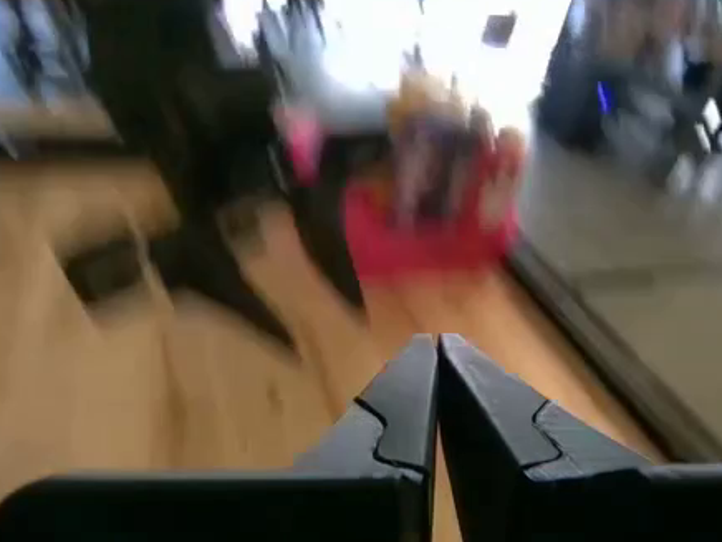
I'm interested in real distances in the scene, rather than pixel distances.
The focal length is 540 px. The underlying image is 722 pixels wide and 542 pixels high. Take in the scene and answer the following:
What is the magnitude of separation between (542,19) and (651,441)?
4073mm

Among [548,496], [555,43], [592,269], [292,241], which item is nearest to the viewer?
[548,496]

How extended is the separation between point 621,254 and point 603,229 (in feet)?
0.700

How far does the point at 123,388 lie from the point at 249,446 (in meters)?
0.101

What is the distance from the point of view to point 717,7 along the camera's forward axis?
2959 millimetres

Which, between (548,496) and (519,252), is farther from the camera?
(519,252)

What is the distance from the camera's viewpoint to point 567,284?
6.891 ft

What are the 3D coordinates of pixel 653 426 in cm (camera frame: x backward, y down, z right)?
(-41.4, 12.4, 23.4)

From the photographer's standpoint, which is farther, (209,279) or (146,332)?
(146,332)

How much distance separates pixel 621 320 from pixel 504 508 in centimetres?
212.5

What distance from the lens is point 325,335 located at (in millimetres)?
460

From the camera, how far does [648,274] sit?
226.5cm

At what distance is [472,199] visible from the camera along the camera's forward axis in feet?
1.772

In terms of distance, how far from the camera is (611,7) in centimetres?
331.7

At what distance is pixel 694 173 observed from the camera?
333.5 cm

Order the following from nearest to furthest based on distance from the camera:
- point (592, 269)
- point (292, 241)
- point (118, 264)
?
point (118, 264), point (292, 241), point (592, 269)

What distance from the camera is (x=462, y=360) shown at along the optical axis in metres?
0.090

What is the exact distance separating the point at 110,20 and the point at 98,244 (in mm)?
110

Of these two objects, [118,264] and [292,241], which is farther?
[292,241]

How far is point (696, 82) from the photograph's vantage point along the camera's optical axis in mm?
2980

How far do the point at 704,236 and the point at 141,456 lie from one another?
9.851 feet

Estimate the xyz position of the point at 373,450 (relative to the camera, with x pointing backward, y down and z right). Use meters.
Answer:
(-0.062, 0.021, 0.002)

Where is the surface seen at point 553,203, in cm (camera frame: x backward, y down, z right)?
(-270.4, -34.9, 99.3)
